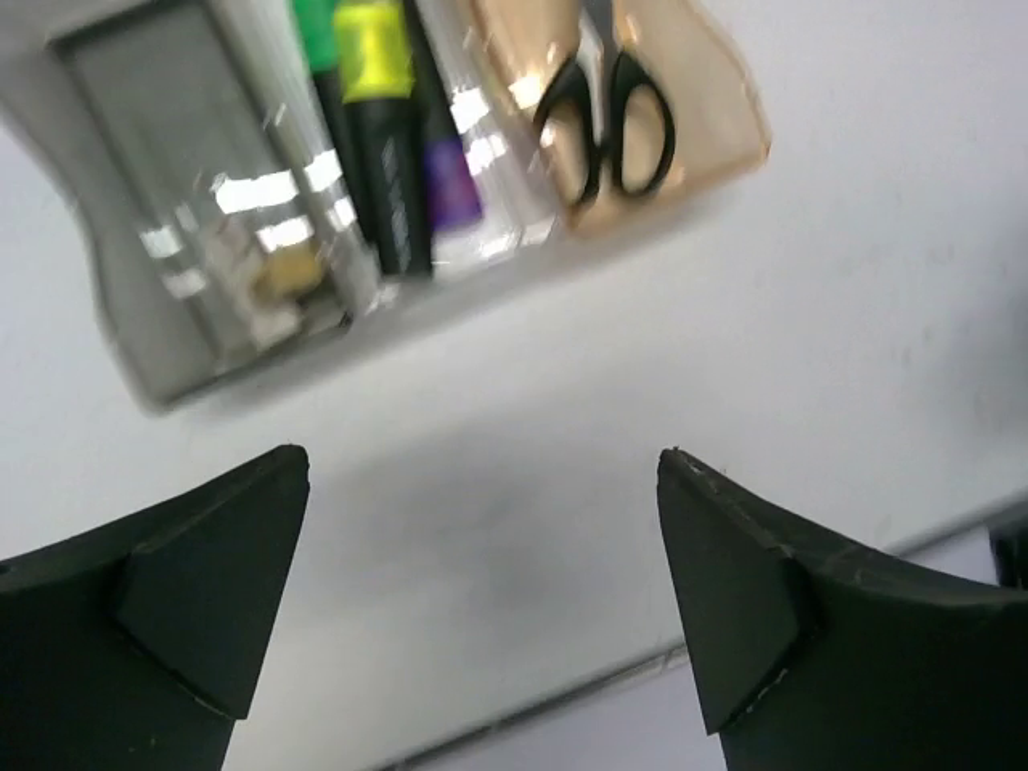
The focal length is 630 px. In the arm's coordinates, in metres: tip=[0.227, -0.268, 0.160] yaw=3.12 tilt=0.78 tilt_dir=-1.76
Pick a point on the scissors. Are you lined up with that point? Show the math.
Scissors: at (622, 76)
Spot straight below the gripper: (443, 391)
Gap right in the picture ≈ 0.077 m
Gap up in the picture ≈ 0.137 m
Picture right, in the arm's axes = (cos(yaw), sin(yaw)) = (cos(3.12), sin(3.12)) = (-1.000, 0.022)
Picture up, in the arm's axes = (-sin(yaw), cos(yaw)) = (-0.022, -1.000)
Move = gap right · picture right + gap up · picture up = 0.077 · (-1.000, 0.022) + 0.137 · (-0.022, -1.000) = (-0.080, -0.135) m
New position = tip + move = (0.227, -0.268) + (-0.080, -0.135) = (0.147, -0.403) m
Distance to move = √((-0.080)² + (-0.135)²) = 0.157 m
Lined up (within 0.02 m)? 0.157 ≥ 0.02, so no
